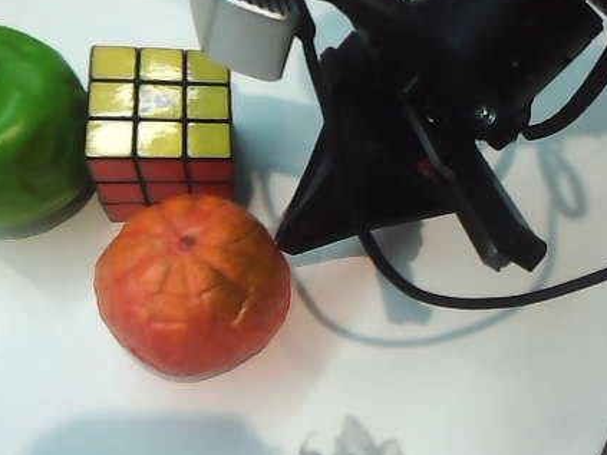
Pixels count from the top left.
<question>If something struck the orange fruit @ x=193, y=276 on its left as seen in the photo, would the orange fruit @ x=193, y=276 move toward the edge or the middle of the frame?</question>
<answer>the middle</answer>
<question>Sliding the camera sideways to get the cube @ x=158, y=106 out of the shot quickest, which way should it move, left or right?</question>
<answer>right</answer>
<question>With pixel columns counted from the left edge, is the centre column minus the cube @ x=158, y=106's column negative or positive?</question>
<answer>positive</answer>
